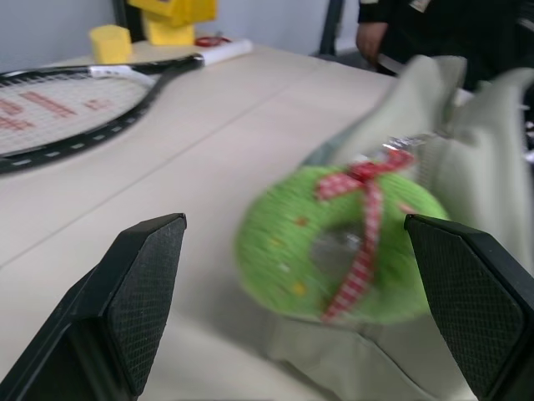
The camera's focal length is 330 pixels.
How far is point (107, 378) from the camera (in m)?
0.061
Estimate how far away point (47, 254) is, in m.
0.261
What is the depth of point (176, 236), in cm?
9.6
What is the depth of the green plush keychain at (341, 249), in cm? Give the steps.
Real span ≈ 5.4 cm
Edge pixels: (341, 168), (341, 321)
Apparent span = 321 − 168 = 153 px
Distance from the camera = focal length × real span / apparent span = 330 × 5.4 / 153 = 11.6 cm
